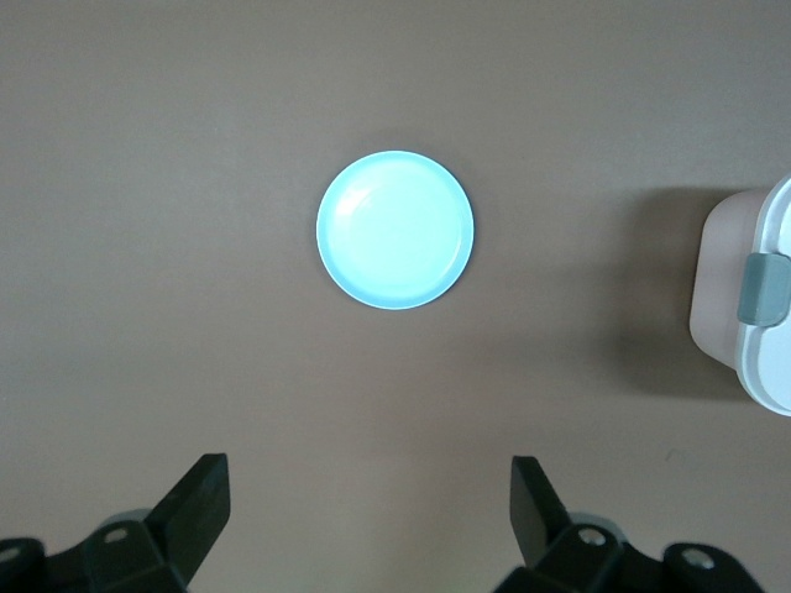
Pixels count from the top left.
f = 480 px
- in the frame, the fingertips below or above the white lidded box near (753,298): below
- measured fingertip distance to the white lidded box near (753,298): 42.4 centimeters
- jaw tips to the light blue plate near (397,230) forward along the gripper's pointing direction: 42.3 centimeters
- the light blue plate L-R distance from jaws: 0.7 centimeters to the right
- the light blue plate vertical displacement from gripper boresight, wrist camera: 11.1 centimeters up
